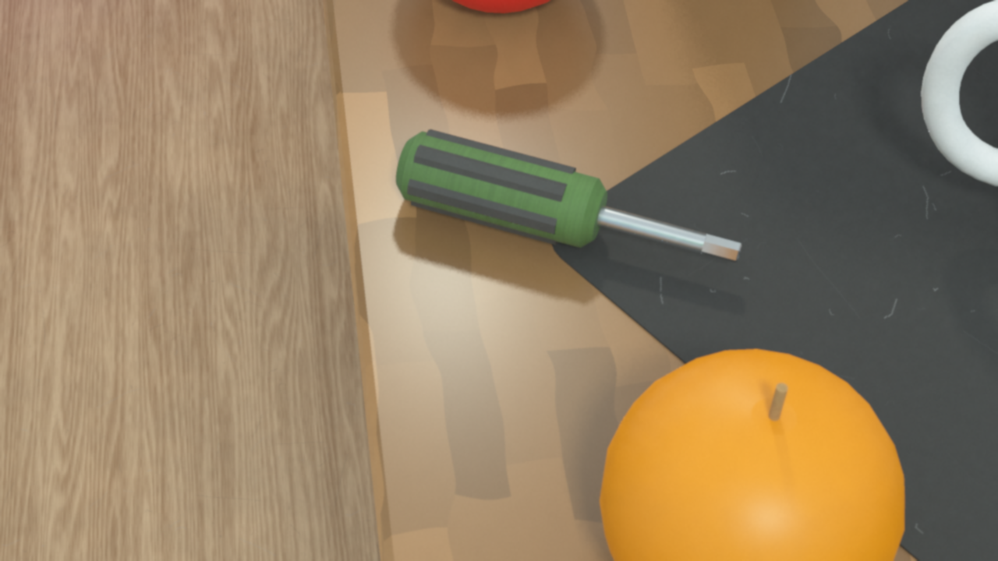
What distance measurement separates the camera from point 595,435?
1.440 ft

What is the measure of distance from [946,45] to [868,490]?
0.469 feet

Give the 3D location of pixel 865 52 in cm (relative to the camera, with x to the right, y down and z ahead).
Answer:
(11.7, -7.3, 54.2)

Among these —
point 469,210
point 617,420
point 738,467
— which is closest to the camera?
point 738,467

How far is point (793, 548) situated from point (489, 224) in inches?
6.17

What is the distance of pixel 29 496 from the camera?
1191mm

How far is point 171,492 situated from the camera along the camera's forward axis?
1.198 meters

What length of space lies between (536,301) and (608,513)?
10.0cm

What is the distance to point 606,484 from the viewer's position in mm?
383

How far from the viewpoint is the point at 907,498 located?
42.9 centimetres

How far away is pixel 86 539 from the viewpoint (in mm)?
1170

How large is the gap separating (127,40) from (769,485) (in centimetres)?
124.2

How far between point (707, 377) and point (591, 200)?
0.332 feet

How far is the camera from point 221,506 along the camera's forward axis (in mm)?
1193

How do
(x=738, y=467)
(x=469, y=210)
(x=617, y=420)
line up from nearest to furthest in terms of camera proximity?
(x=738, y=467), (x=617, y=420), (x=469, y=210)

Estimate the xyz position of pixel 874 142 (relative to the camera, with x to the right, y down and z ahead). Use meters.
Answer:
(0.114, -0.042, 0.515)

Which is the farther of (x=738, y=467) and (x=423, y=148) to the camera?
(x=423, y=148)

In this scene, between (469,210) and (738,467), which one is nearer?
(738,467)

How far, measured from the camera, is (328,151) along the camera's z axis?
1.429 m

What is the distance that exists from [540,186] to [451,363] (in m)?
0.056

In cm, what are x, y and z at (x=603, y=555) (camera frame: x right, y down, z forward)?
(2.6, 6.7, 41.5)

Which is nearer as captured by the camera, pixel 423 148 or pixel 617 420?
pixel 617 420

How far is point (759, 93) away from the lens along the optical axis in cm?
52.8
